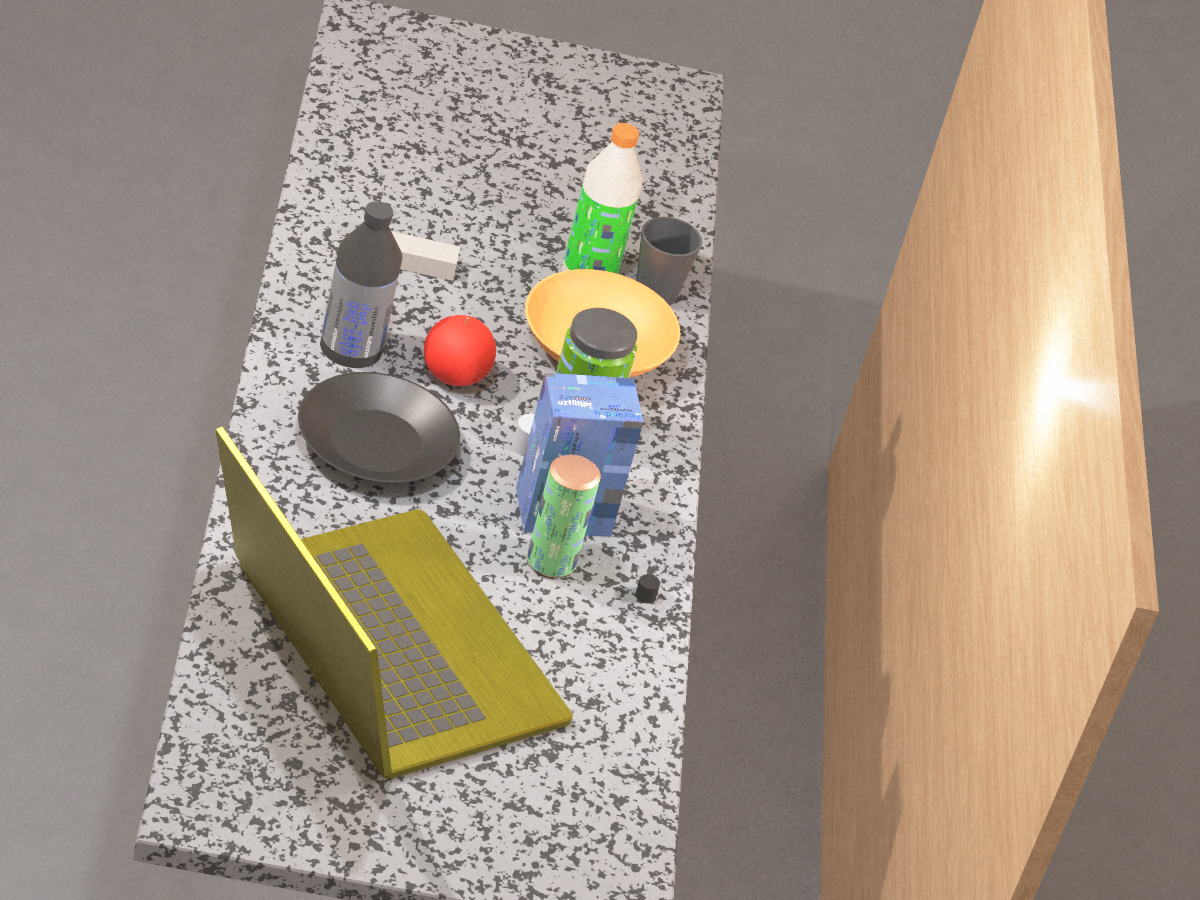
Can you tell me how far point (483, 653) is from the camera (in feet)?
11.42

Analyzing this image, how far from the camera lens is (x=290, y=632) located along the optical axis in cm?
343.8

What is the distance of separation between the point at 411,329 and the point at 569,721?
61.0cm

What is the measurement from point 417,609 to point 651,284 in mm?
621

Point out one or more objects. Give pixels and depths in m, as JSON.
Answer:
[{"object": "bowl", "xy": [602, 291], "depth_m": 3.938}, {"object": "bottle", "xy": [606, 205], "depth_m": 3.892}]

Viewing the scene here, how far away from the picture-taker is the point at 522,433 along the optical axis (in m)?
3.72

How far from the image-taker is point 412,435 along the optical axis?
3717 mm

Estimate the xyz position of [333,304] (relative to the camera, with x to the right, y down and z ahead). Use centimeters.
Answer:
(-29.1, -15.9, 374.8)

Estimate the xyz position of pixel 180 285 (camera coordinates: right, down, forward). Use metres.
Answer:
(-0.586, -0.230, 4.794)

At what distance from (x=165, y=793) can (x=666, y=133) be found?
130.3cm

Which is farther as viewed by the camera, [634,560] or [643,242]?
[643,242]

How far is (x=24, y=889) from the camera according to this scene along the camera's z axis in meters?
3.94

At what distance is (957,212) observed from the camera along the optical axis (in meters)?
4.17

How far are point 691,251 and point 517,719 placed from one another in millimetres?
762

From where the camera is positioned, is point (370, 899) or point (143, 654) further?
point (143, 654)

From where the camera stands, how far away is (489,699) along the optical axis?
3433mm

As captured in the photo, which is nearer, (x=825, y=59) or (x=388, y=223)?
(x=388, y=223)

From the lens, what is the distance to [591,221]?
3.91m
